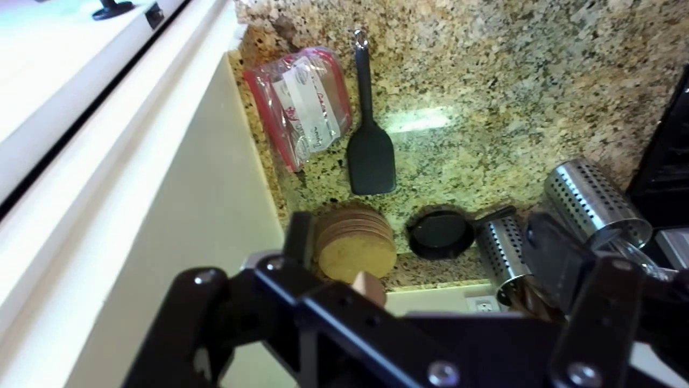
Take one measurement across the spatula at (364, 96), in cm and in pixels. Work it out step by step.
Actual size ≈ 33.1 cm
Edges: (359, 29), (373, 195)
Size in the image = sqrt((373 - 359)^2 + (195 - 29)^2) = 167 px
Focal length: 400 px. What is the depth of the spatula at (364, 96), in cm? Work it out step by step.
Depth = focal length * actual size / size in the image = 400 * 33.1 / 167 = 79.3 cm
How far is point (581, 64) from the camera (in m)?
0.704
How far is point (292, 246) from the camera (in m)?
0.130
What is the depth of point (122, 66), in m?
0.545
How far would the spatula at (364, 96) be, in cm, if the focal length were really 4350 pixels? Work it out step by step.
Depth = focal length * actual size / size in the image = 4350 * 33.1 / 167 = 862.2 cm
